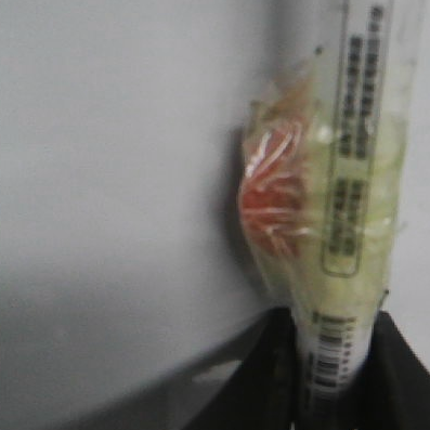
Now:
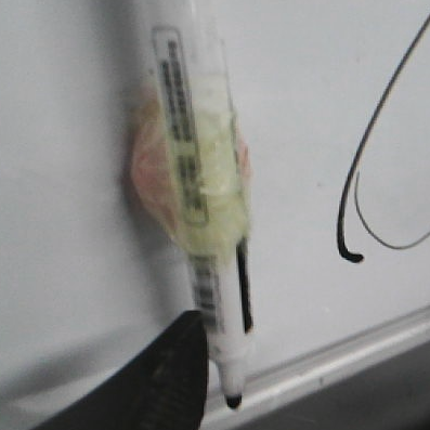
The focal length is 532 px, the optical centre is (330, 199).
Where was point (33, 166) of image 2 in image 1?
[98, 170]
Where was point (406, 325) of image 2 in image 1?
out of view
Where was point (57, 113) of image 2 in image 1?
[121, 101]
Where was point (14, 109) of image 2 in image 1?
[68, 99]
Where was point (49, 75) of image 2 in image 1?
[106, 51]
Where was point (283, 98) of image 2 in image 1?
[418, 68]
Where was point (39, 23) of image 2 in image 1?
out of view
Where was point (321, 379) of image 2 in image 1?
out of view
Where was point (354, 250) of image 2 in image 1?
out of view
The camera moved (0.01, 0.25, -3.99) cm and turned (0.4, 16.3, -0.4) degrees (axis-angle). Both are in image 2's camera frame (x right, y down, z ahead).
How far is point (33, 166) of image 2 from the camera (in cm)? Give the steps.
Same point in image 1: (98, 170)
Lens distortion: small
With the camera's turn undone = (98, 170) rotated by (-0.4, -16.3, 0.4) degrees = (-114, 166)
Shift in x = -114 − 33 = -147 px
Pixels from centre = -114 − 330 = -444 px
Depth = (focal length × move right − pixels from centre × move ahead) ÷ shift = (532 × 0.01 − (-444) × (-3.99)) ÷ (-147) = (5.32 − 1771.56) ÷ (-147) = -1766.24 ÷ (-147) = 12.0 cm
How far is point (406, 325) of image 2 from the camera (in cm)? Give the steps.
Same point in image 1: out of view, so can't triangulate
Depth by eye ≈ 23.4 cm
